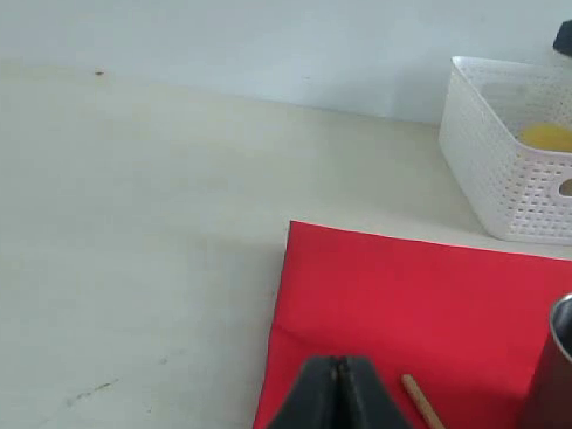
Would a gripper entering from the right border of the photo reach the white basket at pixel [518, 194] sooner than one entering from the left border?
yes

If a printed copy of the photo were rotated by 180 degrees once, where would the white basket at pixel [518, 194] be, right or left?
left

